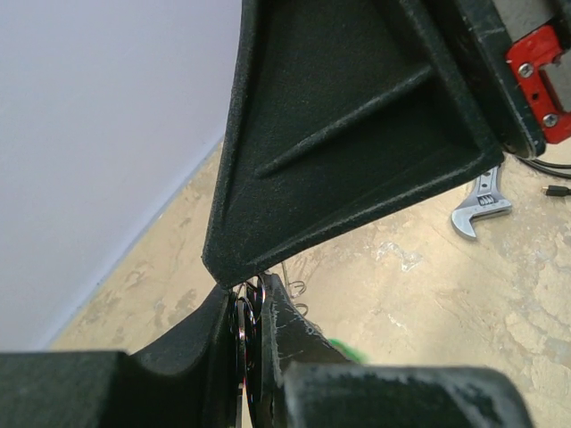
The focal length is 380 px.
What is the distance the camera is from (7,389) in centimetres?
3.1

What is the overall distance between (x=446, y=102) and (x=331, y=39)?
2.8 centimetres

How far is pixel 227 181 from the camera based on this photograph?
100 millimetres

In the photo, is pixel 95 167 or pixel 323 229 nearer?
pixel 323 229

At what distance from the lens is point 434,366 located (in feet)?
1.27

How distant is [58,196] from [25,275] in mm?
132

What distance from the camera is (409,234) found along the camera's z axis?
50.1 centimetres

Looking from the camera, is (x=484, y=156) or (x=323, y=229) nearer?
(x=484, y=156)

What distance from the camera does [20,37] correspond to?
20.30 inches

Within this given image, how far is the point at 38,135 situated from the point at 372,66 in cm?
61.9

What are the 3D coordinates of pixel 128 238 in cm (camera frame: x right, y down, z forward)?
(-29.2, 4.5, 70.1)

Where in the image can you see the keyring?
(253,312)

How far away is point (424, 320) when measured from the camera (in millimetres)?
423

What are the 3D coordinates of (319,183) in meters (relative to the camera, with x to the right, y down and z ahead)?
(0.008, -0.008, 0.096)

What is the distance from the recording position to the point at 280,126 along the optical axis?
0.304ft

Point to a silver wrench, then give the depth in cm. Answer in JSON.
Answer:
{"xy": [480, 208], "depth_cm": 47.1}

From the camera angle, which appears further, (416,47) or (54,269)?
(54,269)

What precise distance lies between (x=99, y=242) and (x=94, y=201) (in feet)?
0.25

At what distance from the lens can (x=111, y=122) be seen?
643 millimetres
